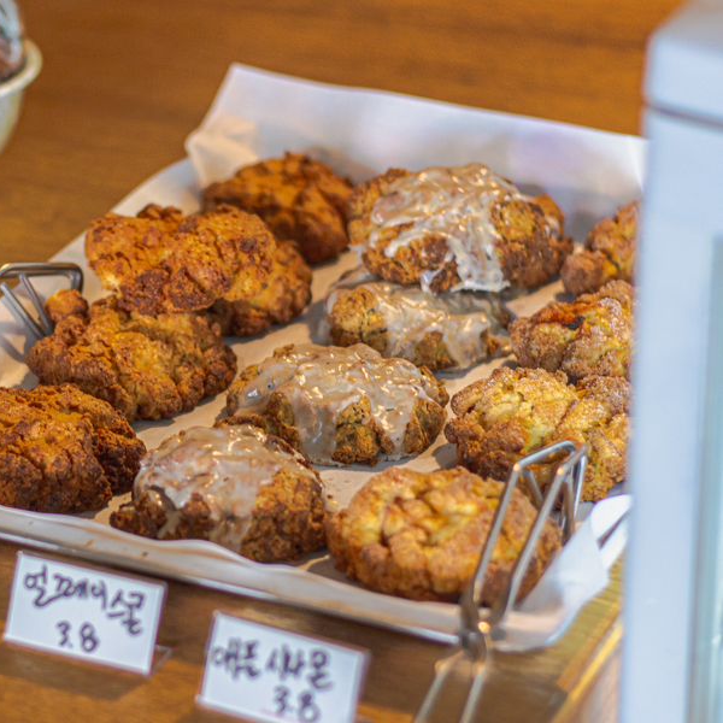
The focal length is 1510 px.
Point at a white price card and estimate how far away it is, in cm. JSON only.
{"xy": [84, 613], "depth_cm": 55.8}
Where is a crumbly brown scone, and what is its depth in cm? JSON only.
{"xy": [434, 535], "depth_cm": 57.5}
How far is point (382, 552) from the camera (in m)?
0.575
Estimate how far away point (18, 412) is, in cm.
65.9
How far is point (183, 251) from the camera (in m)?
0.725
